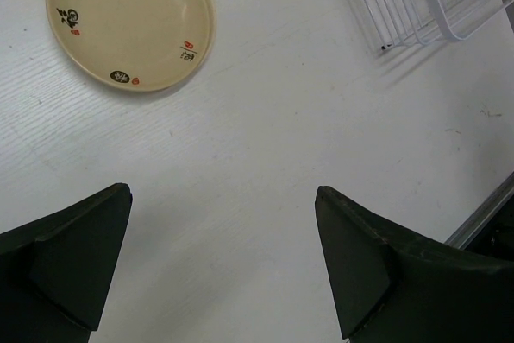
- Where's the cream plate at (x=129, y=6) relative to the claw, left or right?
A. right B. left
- B.
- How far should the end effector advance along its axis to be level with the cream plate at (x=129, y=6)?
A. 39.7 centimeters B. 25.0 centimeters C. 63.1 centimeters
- B.
